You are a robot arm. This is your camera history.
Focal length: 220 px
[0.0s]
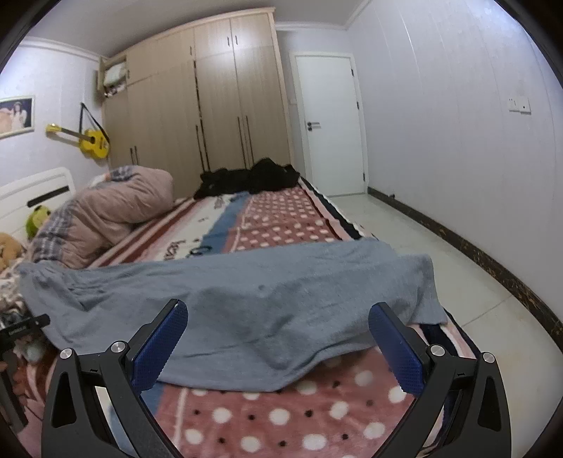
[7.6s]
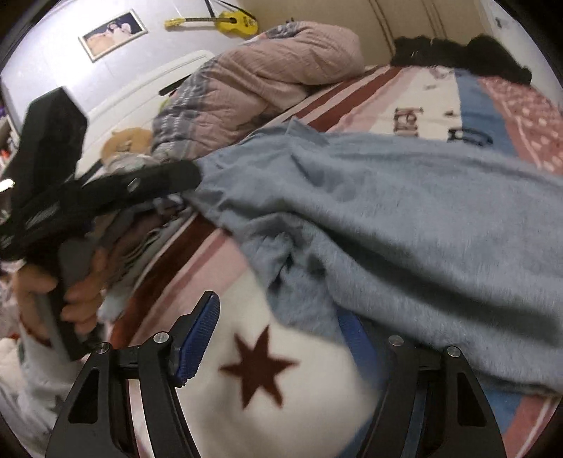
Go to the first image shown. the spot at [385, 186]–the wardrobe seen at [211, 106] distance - 215 cm
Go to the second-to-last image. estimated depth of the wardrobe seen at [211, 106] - 196 cm
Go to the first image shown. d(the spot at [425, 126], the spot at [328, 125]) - 149 cm
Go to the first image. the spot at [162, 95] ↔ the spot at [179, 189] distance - 125 cm
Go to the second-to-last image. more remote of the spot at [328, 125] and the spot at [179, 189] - the spot at [328, 125]
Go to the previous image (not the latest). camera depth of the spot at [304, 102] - 245 cm
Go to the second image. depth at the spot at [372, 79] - 51 cm
